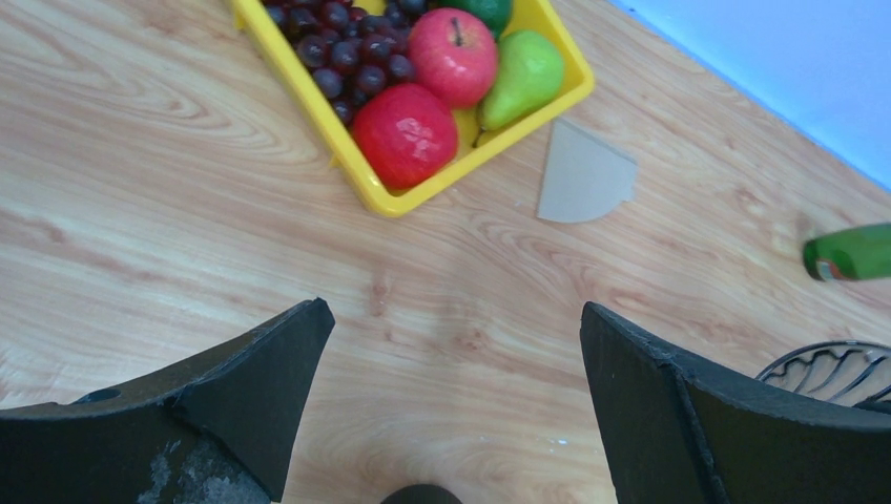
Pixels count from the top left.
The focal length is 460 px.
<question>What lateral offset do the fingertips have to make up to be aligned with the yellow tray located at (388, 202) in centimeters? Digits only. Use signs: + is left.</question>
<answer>+4.4</answer>
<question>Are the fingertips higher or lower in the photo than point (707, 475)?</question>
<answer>higher</answer>
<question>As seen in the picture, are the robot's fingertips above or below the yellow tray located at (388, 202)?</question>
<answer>below</answer>
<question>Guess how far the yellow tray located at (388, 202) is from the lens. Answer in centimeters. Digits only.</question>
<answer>30.9</answer>
